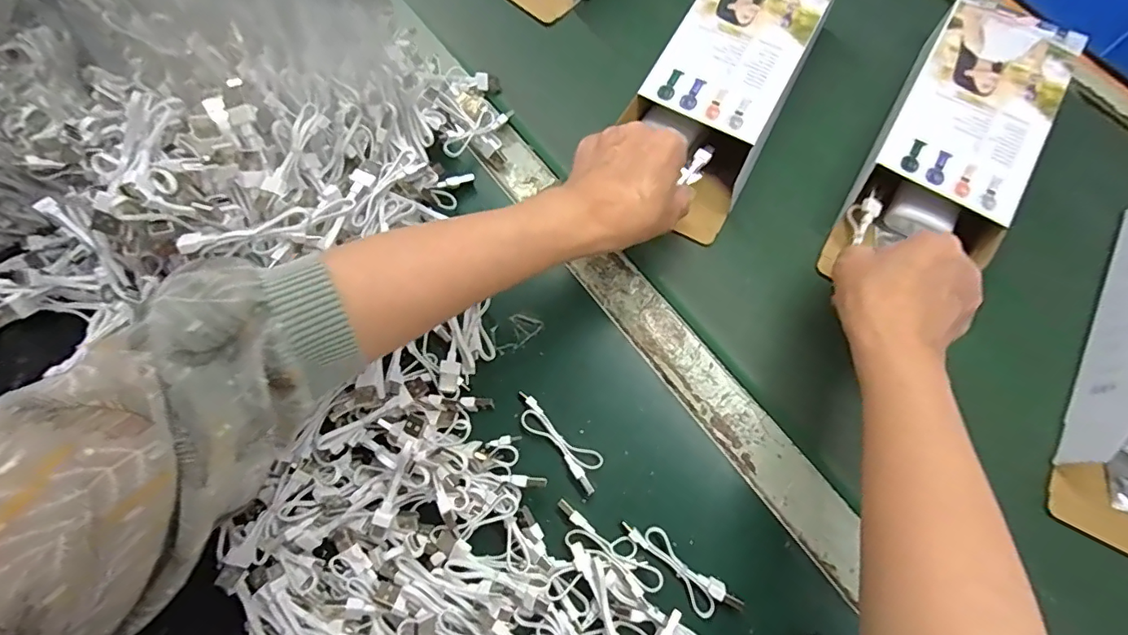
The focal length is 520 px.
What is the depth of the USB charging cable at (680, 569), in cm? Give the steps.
Opposite edges: (623, 521), (714, 612)
Actual span ≈ 8.1 cm
Span in the image = √((714 − 623)² + (612 − 521)²) = 129 px
Depth = focal length × actual span / span in the image = 520 × 8.1 / 129 = 32.7 cm
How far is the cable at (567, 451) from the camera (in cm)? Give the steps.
Opposite edges: (520, 392), (592, 495)
Actual span ≈ 8.6 cm
Span in the image = √((592 − 520)² + (495 − 392)²) = 126 px
Depth = focal length × actual span / span in the image = 520 × 8.6 / 126 = 35.5 cm
